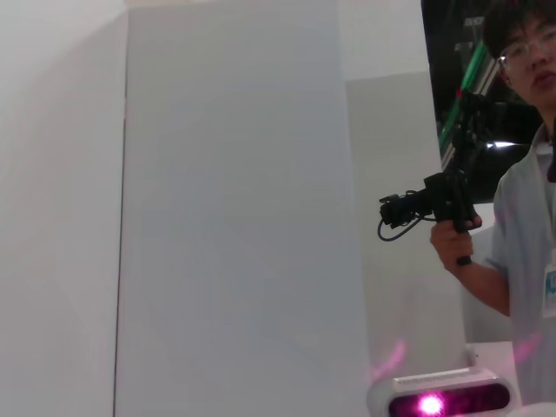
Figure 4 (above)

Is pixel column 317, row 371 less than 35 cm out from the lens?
no
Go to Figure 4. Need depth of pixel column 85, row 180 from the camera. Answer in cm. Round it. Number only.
76
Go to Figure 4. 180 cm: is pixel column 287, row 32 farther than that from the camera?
no
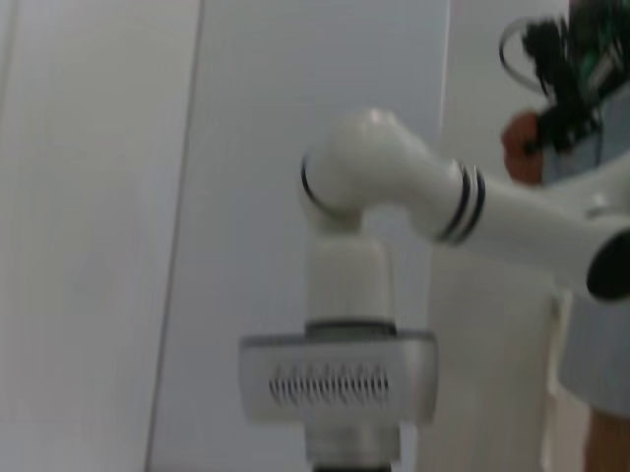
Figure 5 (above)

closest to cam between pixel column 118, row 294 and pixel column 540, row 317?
pixel column 118, row 294
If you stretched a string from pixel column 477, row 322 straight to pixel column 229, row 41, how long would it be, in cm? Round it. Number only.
119
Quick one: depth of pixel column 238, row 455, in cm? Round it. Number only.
85
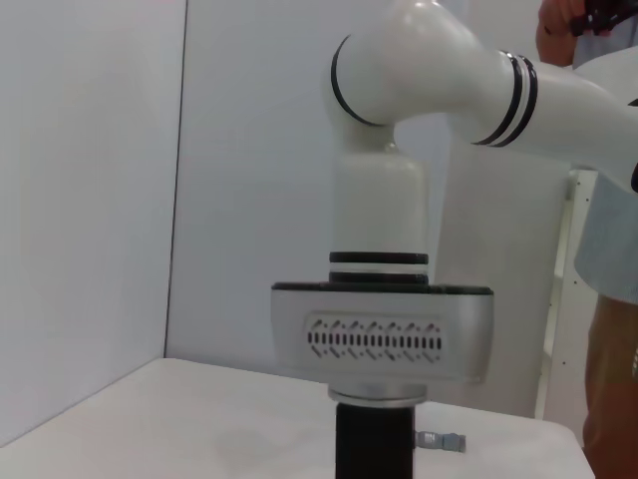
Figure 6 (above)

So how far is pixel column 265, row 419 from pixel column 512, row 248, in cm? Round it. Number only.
125
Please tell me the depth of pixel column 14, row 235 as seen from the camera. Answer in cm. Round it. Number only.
56
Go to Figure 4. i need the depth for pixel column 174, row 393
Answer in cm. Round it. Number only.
78
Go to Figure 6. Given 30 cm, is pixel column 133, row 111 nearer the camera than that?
no
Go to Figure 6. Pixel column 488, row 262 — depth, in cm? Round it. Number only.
178
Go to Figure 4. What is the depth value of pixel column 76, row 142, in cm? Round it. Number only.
74
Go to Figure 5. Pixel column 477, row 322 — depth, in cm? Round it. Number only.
180
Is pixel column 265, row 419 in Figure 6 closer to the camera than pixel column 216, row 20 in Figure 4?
yes
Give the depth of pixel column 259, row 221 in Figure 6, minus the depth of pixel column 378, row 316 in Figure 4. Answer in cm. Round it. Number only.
-100
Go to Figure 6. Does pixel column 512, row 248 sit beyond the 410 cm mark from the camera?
no
